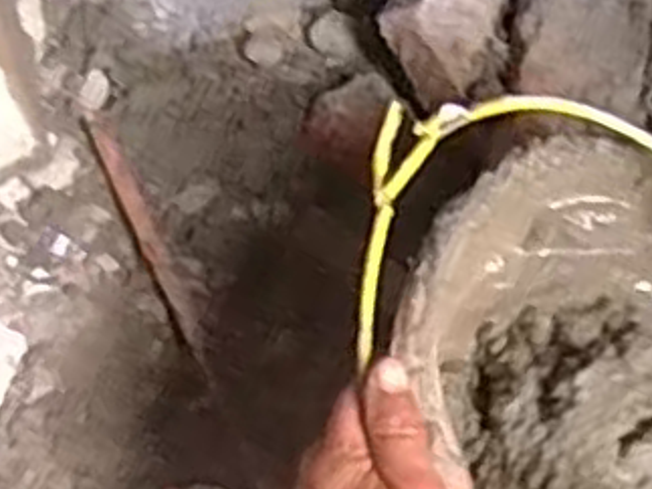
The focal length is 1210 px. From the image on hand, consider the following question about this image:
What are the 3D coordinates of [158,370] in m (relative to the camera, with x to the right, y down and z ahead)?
(-0.097, 0.073, 0.707)

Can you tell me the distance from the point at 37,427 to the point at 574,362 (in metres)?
0.314

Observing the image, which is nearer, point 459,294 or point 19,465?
point 459,294

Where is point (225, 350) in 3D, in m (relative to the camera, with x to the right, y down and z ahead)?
(-0.059, 0.062, 0.717)

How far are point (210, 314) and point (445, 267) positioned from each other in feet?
0.793

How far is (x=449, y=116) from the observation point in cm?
52.8

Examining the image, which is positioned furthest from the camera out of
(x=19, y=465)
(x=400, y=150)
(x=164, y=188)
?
(x=164, y=188)

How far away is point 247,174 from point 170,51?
3.89 inches

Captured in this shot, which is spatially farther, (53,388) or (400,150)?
(53,388)

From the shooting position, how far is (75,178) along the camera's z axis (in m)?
0.746

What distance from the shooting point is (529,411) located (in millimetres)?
534

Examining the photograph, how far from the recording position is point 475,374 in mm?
567

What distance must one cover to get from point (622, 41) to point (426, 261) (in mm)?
270

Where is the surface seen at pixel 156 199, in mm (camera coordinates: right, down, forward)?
(-104, -28, 745)

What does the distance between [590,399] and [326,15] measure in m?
0.369

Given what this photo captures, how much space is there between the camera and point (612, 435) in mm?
518

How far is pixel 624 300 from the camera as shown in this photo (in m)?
0.584

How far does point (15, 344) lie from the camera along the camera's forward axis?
2.288 ft

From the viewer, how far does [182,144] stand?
2.478 ft

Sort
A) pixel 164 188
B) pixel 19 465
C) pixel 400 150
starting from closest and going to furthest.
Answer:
pixel 400 150
pixel 19 465
pixel 164 188

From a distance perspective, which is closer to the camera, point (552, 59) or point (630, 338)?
point (630, 338)

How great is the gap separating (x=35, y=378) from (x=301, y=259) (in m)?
0.173

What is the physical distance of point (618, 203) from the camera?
57.8cm
